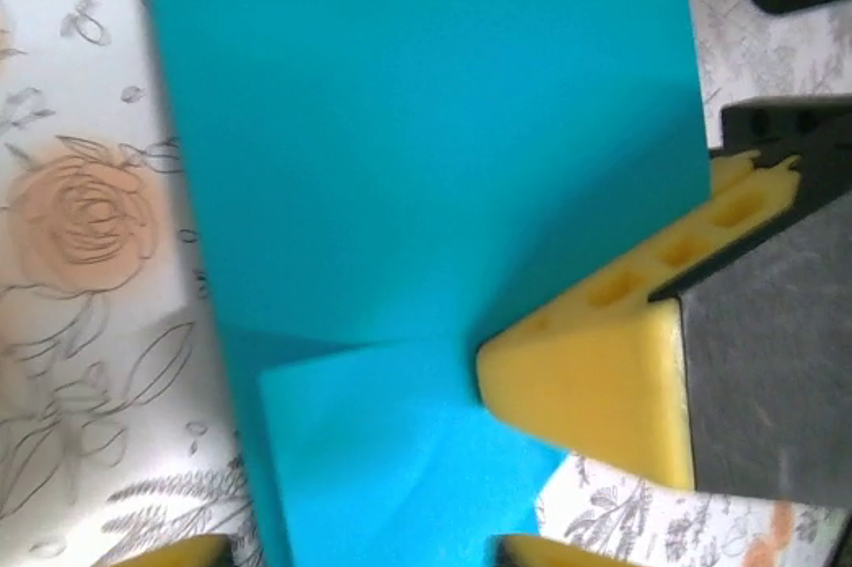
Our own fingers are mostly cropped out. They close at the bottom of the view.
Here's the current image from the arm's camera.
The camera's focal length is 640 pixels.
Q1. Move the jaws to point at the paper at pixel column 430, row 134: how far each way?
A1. Move 1.5 cm to the right and 5.0 cm up to align with the paper at pixel column 430, row 134.

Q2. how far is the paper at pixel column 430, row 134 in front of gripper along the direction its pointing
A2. I'd say 7.4 cm.

